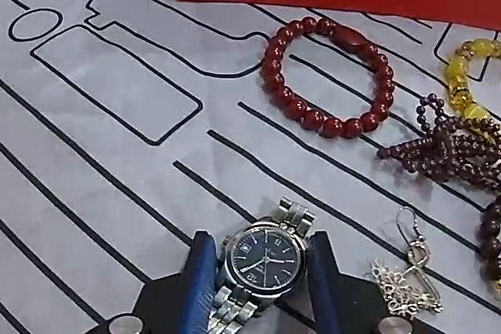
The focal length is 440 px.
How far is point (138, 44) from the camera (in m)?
0.182
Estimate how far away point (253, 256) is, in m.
0.124
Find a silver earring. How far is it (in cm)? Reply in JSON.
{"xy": [408, 292], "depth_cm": 12.6}
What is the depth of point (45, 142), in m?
0.143
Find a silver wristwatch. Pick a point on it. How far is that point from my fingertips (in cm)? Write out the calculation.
Where the fingertips would meet: at (258, 243), depth ≈ 13.1 cm
Silver wristwatch: at (264, 257), depth ≈ 12.5 cm
Forward = object depth - fingertip depth = 12.5 - 13.1 = -0.6 cm
Right of the fingertips ≈ 0.2 cm
Down from the fingertips ≈ 0.3 cm
Distance = sqrt(forward^2 + right^2 + down^2) = sqrt((-0.6)^2 + 0.2^2 + 0.3^2) = 0.7 cm
